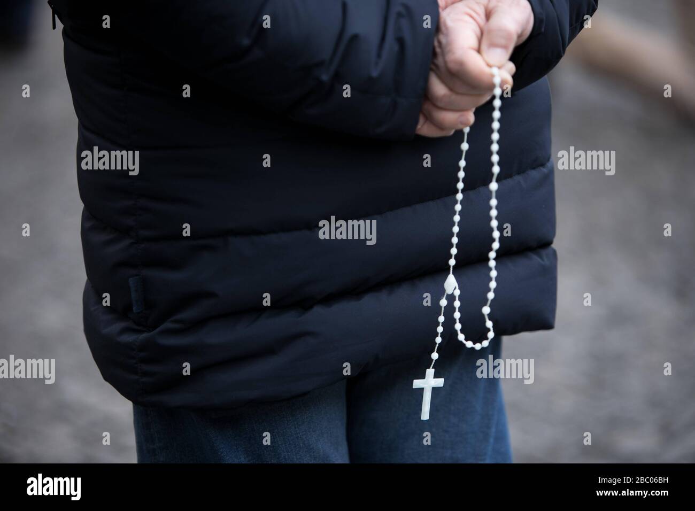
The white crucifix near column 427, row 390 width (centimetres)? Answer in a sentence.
From the image, the width of the white crucifix near column 427, row 390 is estimated at 2.5 centimetres.

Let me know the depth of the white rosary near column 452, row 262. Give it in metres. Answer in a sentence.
From where the picture was taken, the white rosary near column 452, row 262 is about 0.993 metres away.

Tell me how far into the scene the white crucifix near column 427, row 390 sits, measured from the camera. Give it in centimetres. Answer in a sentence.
Looking through the camera, the white crucifix near column 427, row 390 is about 103.7 centimetres away.

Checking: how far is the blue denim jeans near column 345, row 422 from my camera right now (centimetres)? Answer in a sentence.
Relative to the camera, the blue denim jeans near column 345, row 422 sits at a depth of 104.6 centimetres.

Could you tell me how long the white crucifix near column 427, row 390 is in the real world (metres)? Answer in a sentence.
The real-world length of the white crucifix near column 427, row 390 comes to approximately 0.044 metres.

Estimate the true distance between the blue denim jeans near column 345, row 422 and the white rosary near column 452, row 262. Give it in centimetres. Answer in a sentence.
Measured point to point, the blue denim jeans near column 345, row 422 and the white rosary near column 452, row 262 are 16.8 centimetres apart.

